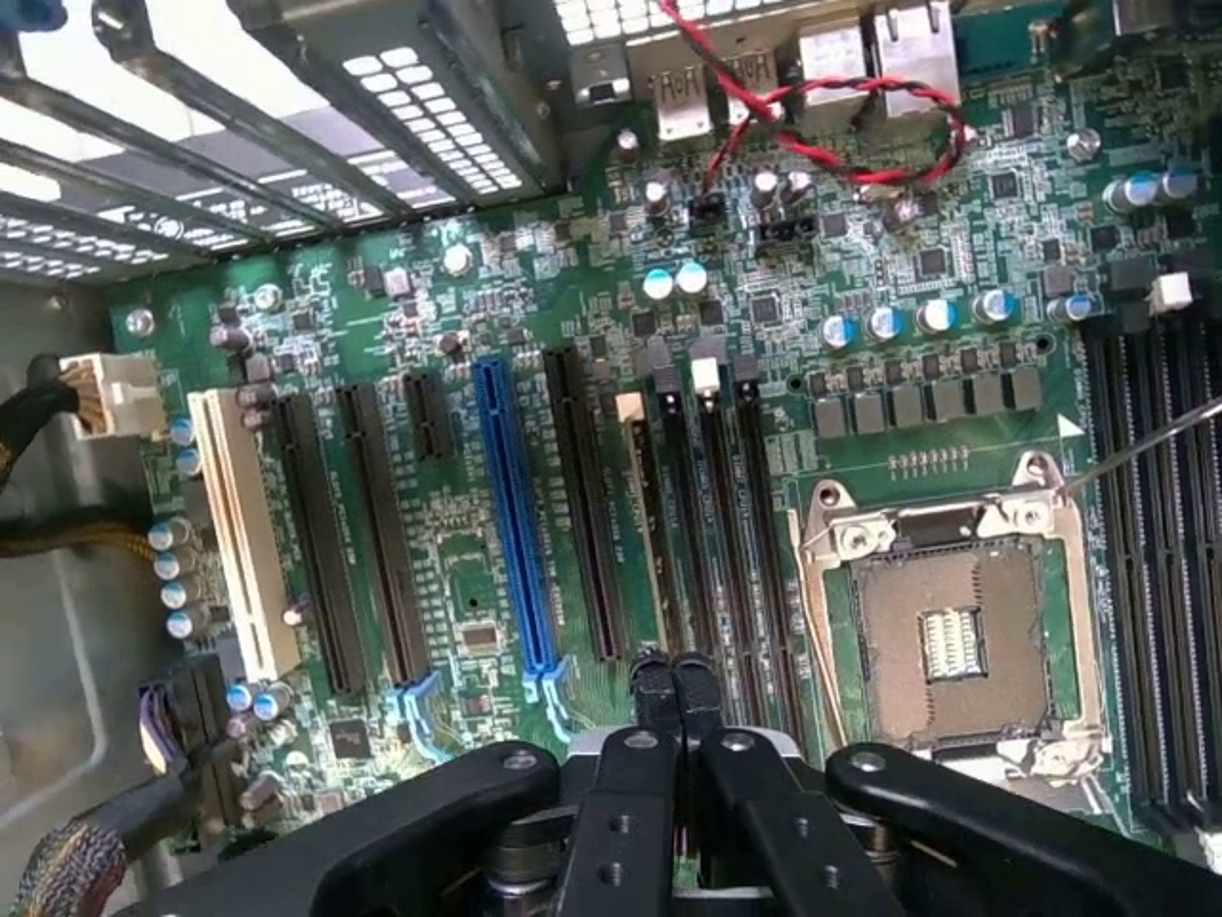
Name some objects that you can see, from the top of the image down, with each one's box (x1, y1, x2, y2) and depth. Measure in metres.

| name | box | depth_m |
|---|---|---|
| green motherboard | [109, 36, 1222, 841] | 0.210 |
| black PCI slot | [1086, 313, 1222, 829] | 0.199 |
| black RAM slot | [1165, 319, 1222, 808] | 0.193 |
| black RAM slot | [1127, 332, 1205, 808] | 0.201 |
| black RAM slot | [1086, 334, 1169, 810] | 0.204 |
| black RAM slot | [544, 346, 624, 661] | 0.208 |
| white power connector | [61, 353, 168, 439] | 0.210 |
| blue PCI slot | [474, 357, 561, 678] | 0.211 |
| black RAM slot | [403, 373, 454, 460] | 0.209 |
| black RAM slot | [737, 380, 806, 749] | 0.204 |
| black PCI slot | [336, 382, 430, 686] | 0.220 |
| beige PCI slot | [187, 390, 302, 680] | 0.214 |
| black PCI slot | [273, 394, 369, 693] | 0.218 |
| black RAM slot | [659, 394, 716, 657] | 0.208 |
| black RAM slot | [701, 401, 768, 726] | 0.206 |
| black RAM slot | [628, 420, 687, 653] | 0.217 |

